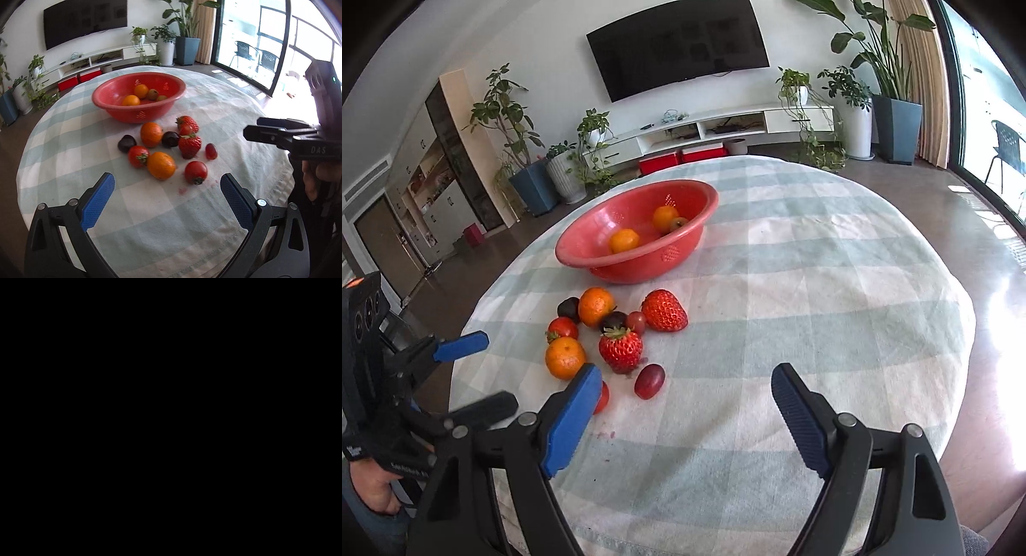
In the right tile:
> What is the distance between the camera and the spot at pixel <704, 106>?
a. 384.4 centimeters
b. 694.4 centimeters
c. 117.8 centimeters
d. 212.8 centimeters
d
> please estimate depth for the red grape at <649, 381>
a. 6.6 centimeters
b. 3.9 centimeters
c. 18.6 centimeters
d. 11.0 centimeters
c
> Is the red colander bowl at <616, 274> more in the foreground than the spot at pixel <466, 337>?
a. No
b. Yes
a
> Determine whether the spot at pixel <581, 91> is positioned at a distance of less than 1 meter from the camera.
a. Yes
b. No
b
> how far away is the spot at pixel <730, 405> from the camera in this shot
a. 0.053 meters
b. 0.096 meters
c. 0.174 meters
c
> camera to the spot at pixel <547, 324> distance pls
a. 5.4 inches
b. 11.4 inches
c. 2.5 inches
b
